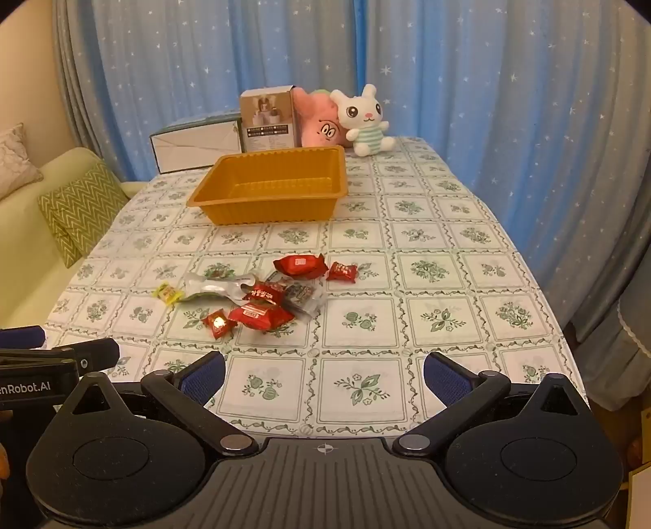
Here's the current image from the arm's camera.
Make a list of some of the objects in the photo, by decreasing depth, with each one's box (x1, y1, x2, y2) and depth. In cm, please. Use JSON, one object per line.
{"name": "white box", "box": [150, 113, 242, 174], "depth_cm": 71.3}
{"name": "pink plush toy", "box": [292, 87, 352, 147], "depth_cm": 70.6}
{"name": "brown cardboard box", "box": [240, 85, 299, 152], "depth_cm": 69.5}
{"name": "white bunny plush toy", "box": [330, 84, 395, 157], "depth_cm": 65.7}
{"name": "orange plastic basket", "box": [187, 146, 347, 225], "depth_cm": 61.4}
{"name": "red snack packet", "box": [327, 262, 357, 283], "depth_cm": 39.9}
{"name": "yellow candy wrapper", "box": [153, 282, 184, 306], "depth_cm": 39.0}
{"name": "red snack packet", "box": [273, 254, 328, 280], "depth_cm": 38.4}
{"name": "clear plastic packet", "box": [180, 271, 258, 306], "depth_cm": 37.9}
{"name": "clear plastic packet", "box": [266, 271, 326, 317], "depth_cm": 36.0}
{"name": "red snack packet", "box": [243, 281, 285, 305], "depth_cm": 35.3}
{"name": "red snack packet", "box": [201, 309, 237, 339], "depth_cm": 34.2}
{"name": "red snack packet", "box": [228, 302, 294, 331], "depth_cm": 31.7}

